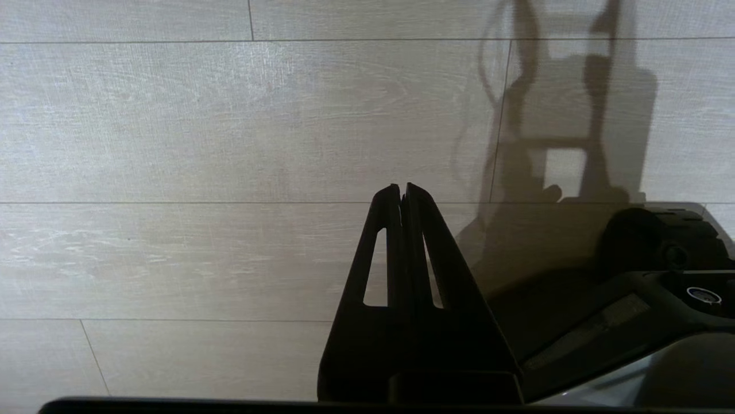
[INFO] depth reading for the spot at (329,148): 47cm
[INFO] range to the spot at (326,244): 52cm
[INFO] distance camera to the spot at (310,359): 61cm
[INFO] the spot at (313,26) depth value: 41cm
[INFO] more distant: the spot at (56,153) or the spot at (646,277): the spot at (56,153)
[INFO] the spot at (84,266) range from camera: 55cm
